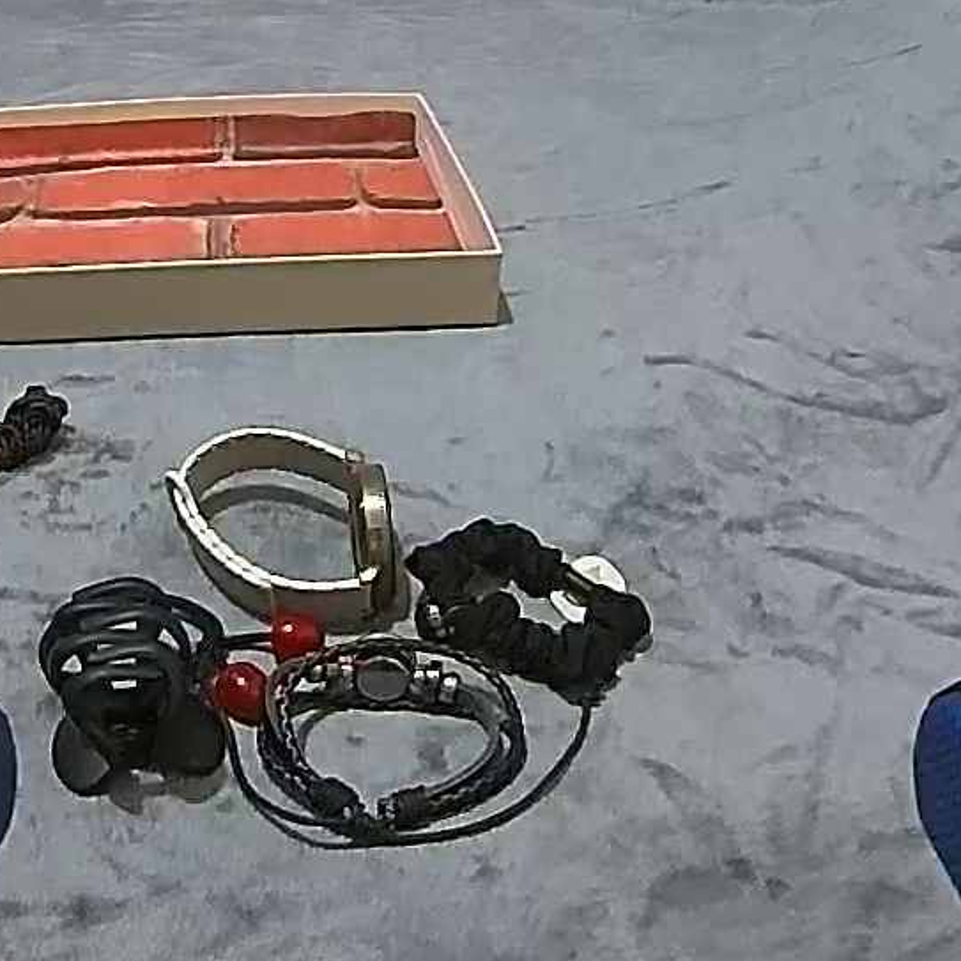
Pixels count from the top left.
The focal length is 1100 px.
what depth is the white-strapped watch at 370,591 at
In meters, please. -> Depth: 0.326 m.
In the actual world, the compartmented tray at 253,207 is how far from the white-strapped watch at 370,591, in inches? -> Around 12.1 in.
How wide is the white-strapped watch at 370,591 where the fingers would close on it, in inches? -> Something like 2.5 in.
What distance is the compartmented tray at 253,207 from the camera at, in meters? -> The camera is 0.575 m from the compartmented tray at 253,207.
